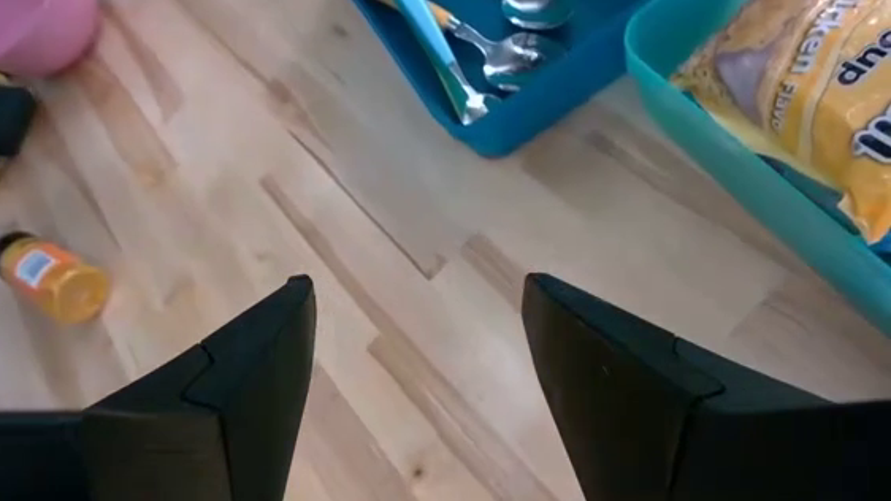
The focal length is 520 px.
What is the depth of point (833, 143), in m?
0.182
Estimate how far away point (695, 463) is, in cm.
6.2
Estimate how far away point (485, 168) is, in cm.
32.1
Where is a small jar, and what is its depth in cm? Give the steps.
Position in the image: (65, 284)
Endpoints: (33, 300), (63, 250)
Apparent size = sqrt((63 - 33)^2 + (300 - 250)^2) = 58 px
Actual size ≈ 4.4 cm
Depth = focal length * actual size / apparent size = 520 * 4.4 / 58 = 39.4 cm
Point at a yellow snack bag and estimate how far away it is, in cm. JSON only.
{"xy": [788, 75], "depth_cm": 19.5}
